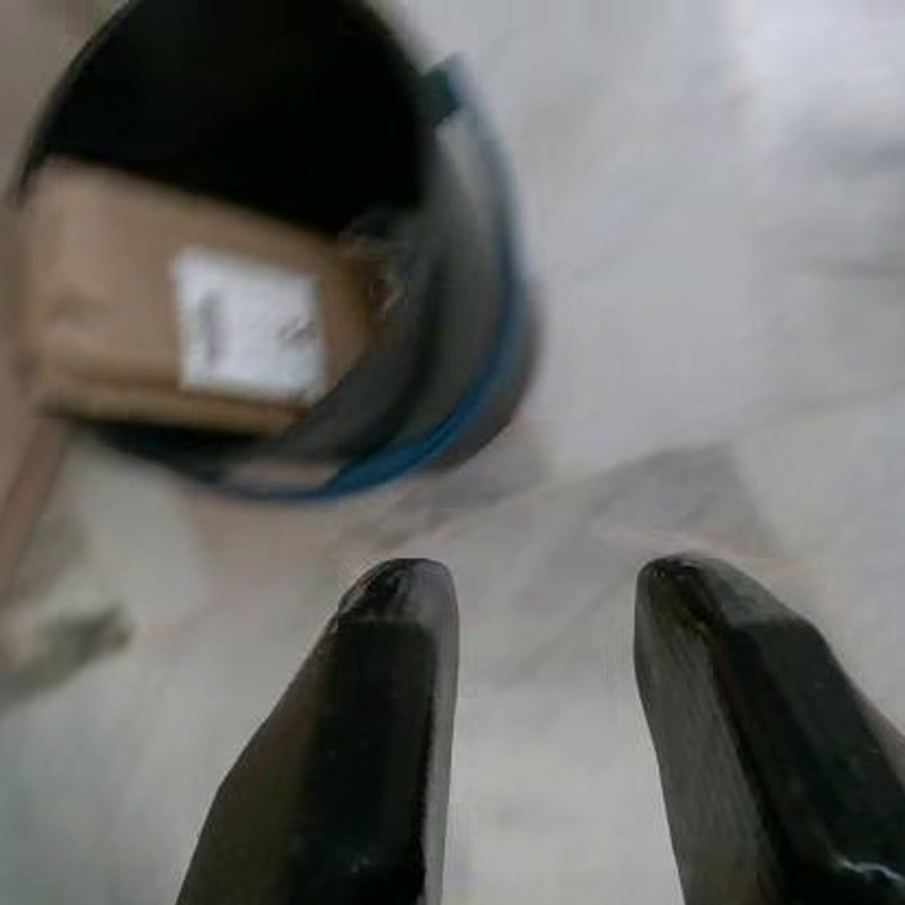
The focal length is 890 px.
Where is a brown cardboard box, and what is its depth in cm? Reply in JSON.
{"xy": [97, 245], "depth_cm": 52.2}
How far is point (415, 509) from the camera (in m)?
0.744
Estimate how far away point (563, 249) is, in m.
0.712
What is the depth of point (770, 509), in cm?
63.3
